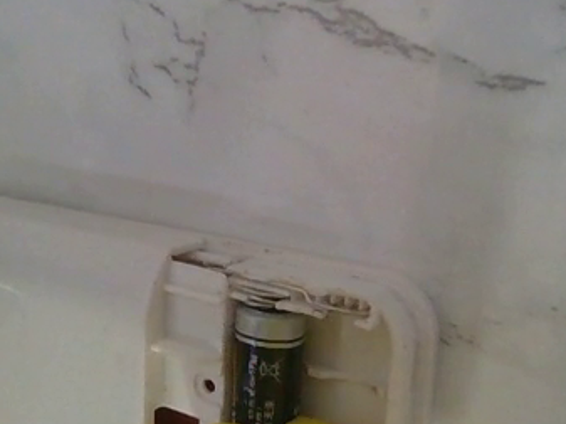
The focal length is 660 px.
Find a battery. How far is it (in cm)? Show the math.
Pixel: (264, 374)
Opposite edges: (227, 386), (299, 393)
Span in the image = √((299 − 227)² + (393 − 386)²) = 72 px
Physical span ≈ 1.0 cm
Distance = focal length × physical span ÷ span in the image = 660 × 1.0 ÷ 72 = 9.2 cm
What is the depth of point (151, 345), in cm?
9.4
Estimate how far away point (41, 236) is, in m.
0.11
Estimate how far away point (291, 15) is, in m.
0.09
